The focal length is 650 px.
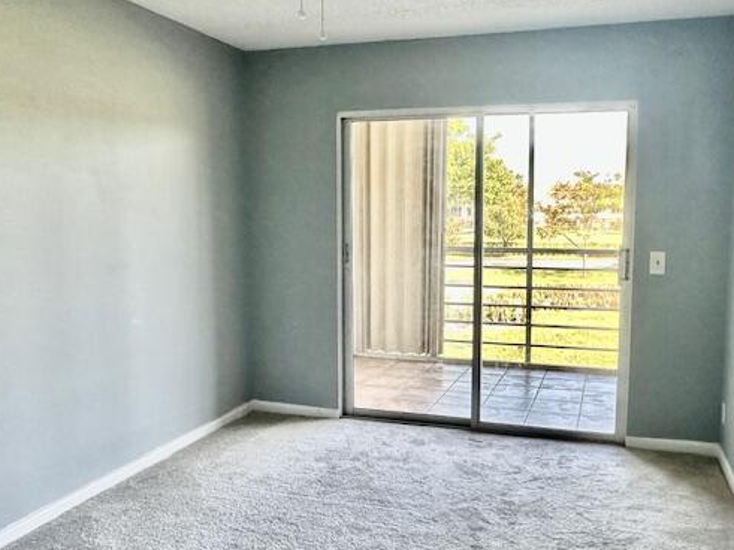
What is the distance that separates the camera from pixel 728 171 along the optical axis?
11.0 ft

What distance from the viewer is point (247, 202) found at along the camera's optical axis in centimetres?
441

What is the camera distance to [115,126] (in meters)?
3.30

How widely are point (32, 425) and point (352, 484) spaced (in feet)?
4.83

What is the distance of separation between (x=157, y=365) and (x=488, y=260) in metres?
2.01

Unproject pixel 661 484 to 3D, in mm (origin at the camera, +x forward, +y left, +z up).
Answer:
(3167, -1472, -1050)

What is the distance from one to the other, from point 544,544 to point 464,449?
110cm

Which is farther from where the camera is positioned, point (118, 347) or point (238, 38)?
point (238, 38)

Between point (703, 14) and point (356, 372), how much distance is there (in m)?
2.96

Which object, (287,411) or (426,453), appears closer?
(426,453)

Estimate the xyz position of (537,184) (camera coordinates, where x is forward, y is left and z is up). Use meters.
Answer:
(3.84, -1.02, 0.54)

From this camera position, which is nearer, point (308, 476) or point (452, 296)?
point (308, 476)

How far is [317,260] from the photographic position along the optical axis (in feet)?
14.1

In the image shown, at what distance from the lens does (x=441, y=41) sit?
3.87 meters

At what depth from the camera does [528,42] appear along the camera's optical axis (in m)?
3.68

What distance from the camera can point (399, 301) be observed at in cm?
433

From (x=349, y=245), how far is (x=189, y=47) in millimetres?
1507

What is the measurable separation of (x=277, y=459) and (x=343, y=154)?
1.91 meters

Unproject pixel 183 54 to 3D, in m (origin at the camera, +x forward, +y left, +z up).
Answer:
(3.75, 1.03, 1.25)

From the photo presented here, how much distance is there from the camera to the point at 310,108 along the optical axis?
13.8 feet

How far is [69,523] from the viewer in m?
2.95
